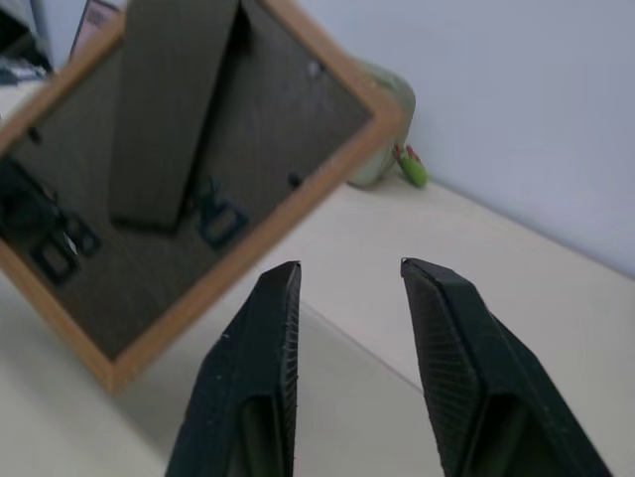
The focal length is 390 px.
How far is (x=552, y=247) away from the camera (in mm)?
570

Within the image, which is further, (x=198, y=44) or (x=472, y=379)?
(x=198, y=44)

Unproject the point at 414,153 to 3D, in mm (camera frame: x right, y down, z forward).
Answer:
(162, -136, 625)

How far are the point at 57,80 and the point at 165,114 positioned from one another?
62mm

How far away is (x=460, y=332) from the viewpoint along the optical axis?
6.7 cm

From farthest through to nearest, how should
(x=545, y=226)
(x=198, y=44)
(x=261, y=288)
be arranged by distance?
(x=545, y=226) > (x=198, y=44) > (x=261, y=288)

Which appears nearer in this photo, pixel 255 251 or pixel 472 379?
pixel 472 379

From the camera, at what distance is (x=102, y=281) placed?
18.8cm

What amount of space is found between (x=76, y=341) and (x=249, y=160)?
12.0 cm

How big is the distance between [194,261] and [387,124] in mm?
111

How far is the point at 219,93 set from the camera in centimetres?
18.7

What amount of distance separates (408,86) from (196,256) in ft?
1.660

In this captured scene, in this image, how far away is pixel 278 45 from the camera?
0.186 meters

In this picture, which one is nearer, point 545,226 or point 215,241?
point 215,241

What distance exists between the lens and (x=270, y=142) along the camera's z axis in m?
0.184

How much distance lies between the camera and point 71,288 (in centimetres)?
18.8

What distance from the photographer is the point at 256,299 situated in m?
0.078

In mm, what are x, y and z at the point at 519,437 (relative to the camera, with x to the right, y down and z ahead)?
(32, 30, 59)

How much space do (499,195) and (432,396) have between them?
0.605 m

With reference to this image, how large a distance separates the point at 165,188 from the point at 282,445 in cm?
14.8

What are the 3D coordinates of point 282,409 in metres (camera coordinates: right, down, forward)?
(-0.005, 0.027, 0.061)

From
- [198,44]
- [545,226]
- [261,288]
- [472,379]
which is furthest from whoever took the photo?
[545,226]

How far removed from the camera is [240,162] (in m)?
0.185
